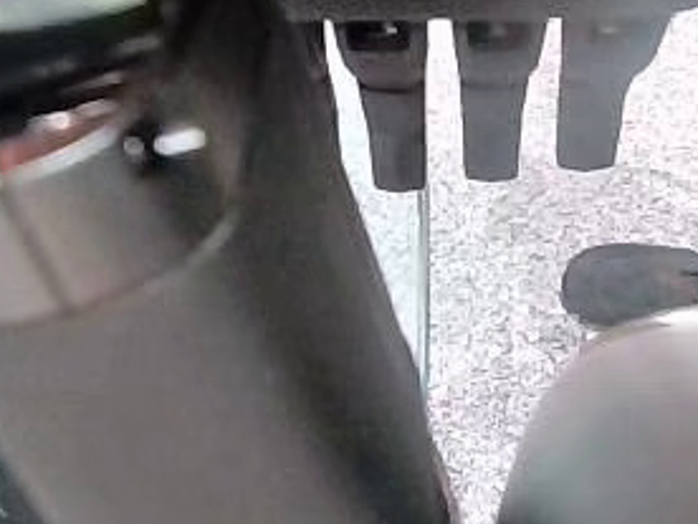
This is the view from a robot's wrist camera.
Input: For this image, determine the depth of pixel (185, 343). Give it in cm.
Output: around 6.4 centimetres
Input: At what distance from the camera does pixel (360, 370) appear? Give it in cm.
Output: around 7.7 centimetres
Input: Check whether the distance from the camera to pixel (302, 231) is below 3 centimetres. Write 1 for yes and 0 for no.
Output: 0
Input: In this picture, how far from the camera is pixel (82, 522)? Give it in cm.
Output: around 7.7 centimetres
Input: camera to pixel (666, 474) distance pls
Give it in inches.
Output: around 4.0 inches
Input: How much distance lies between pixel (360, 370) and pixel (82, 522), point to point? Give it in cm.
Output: around 3.0 centimetres
